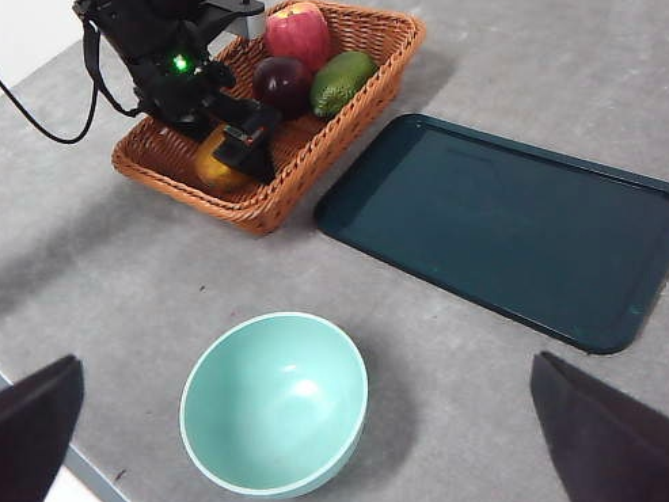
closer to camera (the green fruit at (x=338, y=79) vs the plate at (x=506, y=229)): the plate
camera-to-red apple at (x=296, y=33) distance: 0.60 meters
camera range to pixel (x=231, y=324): 0.49 meters
